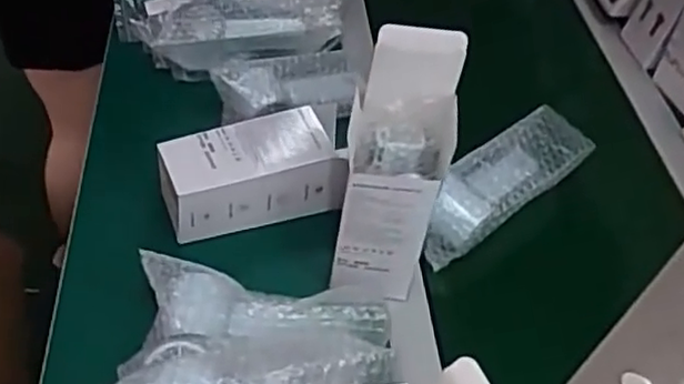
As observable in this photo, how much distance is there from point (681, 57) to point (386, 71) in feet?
1.67

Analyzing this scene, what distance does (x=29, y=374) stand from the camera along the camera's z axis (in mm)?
1090

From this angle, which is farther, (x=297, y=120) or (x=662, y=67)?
(x=662, y=67)

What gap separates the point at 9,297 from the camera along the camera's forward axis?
1112 mm

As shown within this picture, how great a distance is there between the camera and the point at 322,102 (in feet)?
2.67

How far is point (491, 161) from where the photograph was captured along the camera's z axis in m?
0.76

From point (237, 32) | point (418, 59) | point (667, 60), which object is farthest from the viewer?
point (667, 60)

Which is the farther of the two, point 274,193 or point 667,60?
point 667,60

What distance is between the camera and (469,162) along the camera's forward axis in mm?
742

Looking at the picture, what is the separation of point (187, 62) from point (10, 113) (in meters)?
1.39

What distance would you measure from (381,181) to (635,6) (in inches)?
22.38

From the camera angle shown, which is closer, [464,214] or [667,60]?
[464,214]

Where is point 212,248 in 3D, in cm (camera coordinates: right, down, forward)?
(-12.9, 5.5, 70.4)

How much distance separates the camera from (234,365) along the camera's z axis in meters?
0.49

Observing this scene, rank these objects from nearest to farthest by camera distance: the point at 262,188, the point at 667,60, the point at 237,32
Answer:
the point at 262,188
the point at 237,32
the point at 667,60

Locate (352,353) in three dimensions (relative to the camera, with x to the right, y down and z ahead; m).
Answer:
(0.004, 0.111, 0.518)

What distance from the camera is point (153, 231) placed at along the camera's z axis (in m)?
0.69

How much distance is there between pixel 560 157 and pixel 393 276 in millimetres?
230

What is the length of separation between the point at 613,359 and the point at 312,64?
21.99 inches

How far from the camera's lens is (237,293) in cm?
59.6

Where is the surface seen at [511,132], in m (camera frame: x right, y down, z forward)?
(0.168, -0.062, 0.769)

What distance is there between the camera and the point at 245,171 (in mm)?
666

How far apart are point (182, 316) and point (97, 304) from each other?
0.414 ft
